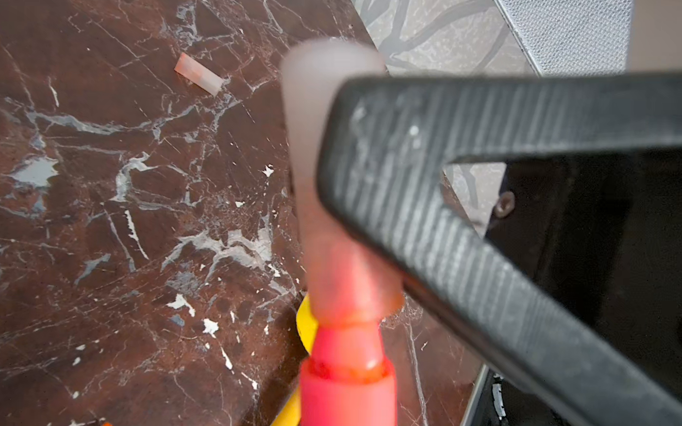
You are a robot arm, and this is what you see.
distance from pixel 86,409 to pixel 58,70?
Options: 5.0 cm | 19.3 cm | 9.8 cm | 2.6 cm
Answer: 19.3 cm
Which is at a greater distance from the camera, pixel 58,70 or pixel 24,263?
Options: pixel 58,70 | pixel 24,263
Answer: pixel 58,70
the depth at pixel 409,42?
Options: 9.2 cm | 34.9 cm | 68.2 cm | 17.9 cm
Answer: 68.2 cm
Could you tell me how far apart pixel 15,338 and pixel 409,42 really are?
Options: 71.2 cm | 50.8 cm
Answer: 71.2 cm
